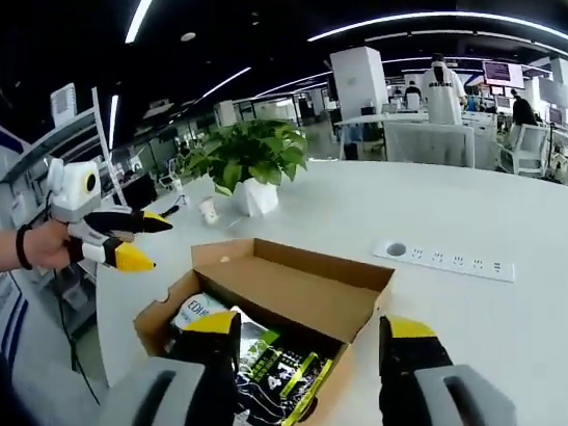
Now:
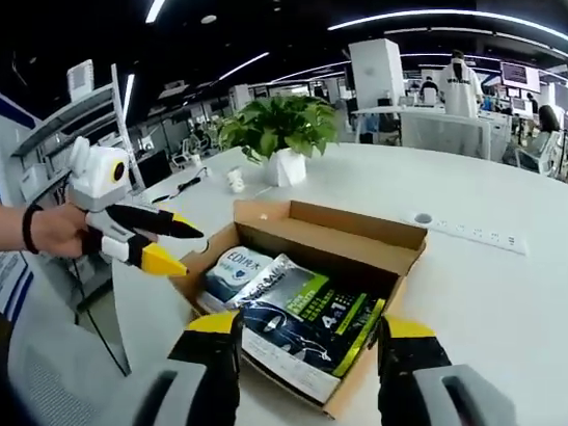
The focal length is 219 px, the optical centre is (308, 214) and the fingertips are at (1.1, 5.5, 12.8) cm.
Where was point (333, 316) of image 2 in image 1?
[279, 377]
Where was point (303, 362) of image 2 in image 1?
[246, 422]
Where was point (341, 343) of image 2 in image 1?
[283, 406]
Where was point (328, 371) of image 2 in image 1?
out of view
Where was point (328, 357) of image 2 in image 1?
[269, 420]
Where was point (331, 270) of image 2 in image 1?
[283, 325]
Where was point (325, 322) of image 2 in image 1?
[270, 383]
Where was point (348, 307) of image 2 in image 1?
[294, 368]
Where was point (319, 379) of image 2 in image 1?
out of view
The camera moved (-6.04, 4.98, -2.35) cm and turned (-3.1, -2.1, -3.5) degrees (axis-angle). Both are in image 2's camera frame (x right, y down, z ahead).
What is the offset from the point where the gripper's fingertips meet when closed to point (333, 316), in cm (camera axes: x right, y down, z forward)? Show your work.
In image 1: (279, 377)
Lens distortion: too large to triangulate
Depth: about 21.4 cm
Right of the camera: about 2.7 cm
Down from the camera: about 10.8 cm
Offset = (right, down, depth) - fingertips = (2.7, 10.8, 21.4) - (1.1, 5.5, 12.8) = (1.6, 5.3, 8.6) cm
Between the fingers? no
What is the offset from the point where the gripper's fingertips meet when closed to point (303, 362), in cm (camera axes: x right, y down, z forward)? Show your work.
In image 1: (246, 422)
Lens distortion: too large to triangulate
Depth: about 16.5 cm
Right of the camera: about -0.4 cm
Down from the camera: about 13.3 cm
Offset = (right, down, depth) - fingertips = (-0.4, 13.3, 16.5) - (1.1, 5.5, 12.8) = (-1.5, 7.8, 3.7) cm
Between the fingers? no
